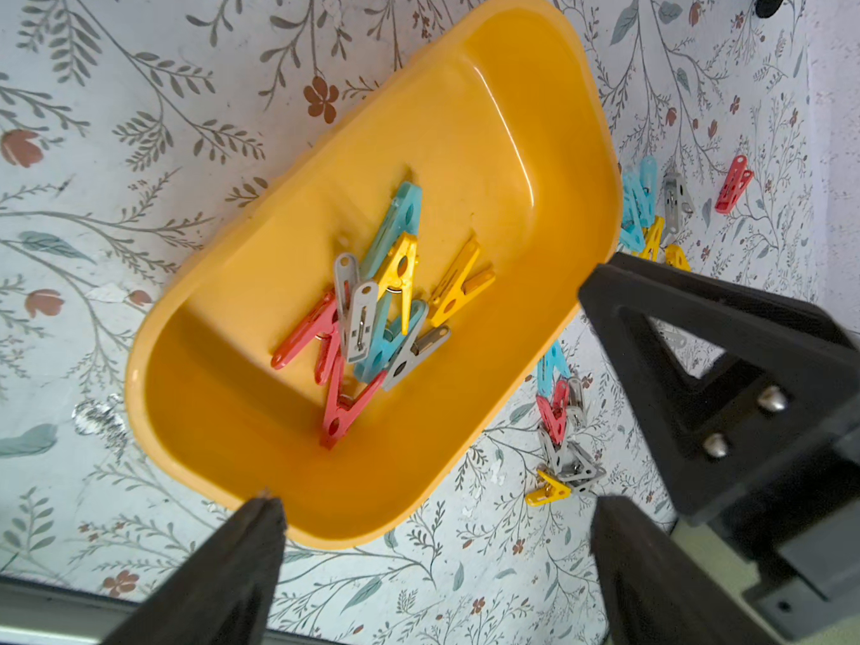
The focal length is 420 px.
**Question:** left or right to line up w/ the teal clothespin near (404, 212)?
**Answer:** left

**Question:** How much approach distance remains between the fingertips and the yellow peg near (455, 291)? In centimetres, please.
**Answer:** 17.1

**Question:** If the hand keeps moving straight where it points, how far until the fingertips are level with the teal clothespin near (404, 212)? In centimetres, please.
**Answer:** 15.7

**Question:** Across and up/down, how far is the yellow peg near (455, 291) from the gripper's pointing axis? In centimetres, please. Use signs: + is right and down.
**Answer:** (0.4, 3.8)

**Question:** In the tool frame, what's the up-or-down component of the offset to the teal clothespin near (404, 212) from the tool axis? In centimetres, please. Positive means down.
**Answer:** -1.5

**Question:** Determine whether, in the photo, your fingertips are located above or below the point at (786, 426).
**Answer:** below

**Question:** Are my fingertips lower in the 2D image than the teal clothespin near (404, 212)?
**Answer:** yes

